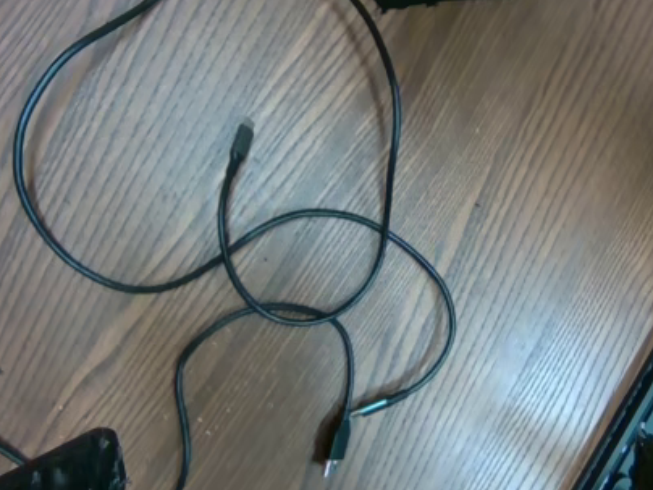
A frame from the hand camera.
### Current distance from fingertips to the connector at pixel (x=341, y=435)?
29.0 cm

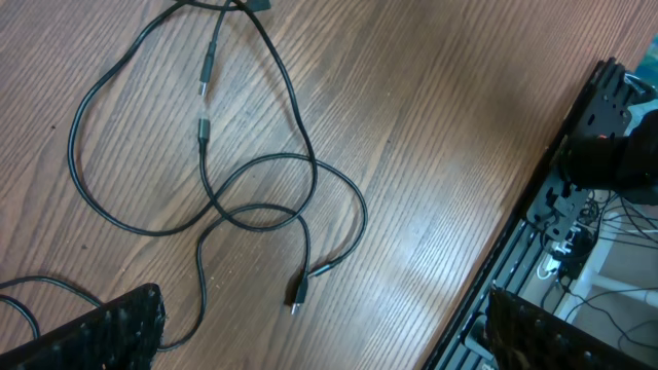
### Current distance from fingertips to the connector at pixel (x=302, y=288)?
29.4 cm

